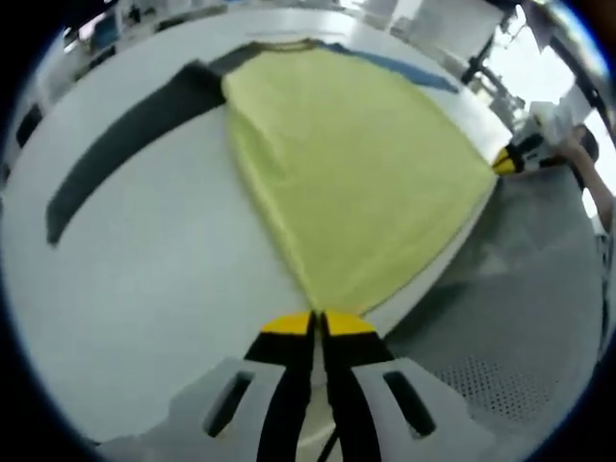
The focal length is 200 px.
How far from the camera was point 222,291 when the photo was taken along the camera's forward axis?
0.387ft

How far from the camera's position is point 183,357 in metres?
0.093

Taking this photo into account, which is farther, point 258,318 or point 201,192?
point 201,192

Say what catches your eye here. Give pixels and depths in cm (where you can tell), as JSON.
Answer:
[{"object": "dark grey strip", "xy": [125, 125]}, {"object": "yellow garment", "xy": [356, 174], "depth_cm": 17.1}, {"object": "white counter", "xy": [165, 260], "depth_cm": 11.6}]

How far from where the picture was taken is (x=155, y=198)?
13.0 cm

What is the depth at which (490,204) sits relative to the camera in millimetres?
218

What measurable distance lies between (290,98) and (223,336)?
0.235 meters

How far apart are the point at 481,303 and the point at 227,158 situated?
28.6 cm

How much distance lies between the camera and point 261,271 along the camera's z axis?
0.421ft

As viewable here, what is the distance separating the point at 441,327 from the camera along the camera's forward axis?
13.5 cm

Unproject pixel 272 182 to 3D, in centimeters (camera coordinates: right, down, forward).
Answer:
(-3.3, -3.3, 15.3)

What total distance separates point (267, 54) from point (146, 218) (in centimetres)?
31.8

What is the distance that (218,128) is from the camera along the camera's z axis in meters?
0.169

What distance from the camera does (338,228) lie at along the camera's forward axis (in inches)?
5.84

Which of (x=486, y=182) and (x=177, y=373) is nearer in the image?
(x=177, y=373)

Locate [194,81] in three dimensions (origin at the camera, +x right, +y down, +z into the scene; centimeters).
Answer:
(-16.9, -20.2, 19.7)

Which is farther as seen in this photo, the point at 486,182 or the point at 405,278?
the point at 486,182

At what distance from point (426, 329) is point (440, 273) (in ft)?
0.166
